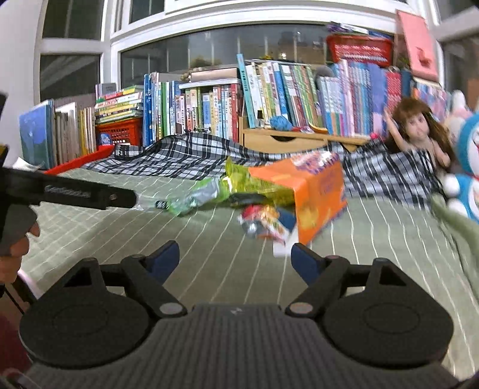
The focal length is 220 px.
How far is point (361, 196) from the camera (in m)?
0.39
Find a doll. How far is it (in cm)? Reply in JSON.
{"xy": [416, 130], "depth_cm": 39.7}
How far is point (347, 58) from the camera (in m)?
0.54
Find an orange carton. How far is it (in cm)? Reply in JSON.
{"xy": [313, 174], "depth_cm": 25.1}
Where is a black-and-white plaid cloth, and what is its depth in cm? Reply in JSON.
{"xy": [403, 177], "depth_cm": 43.2}
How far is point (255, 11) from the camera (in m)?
0.66
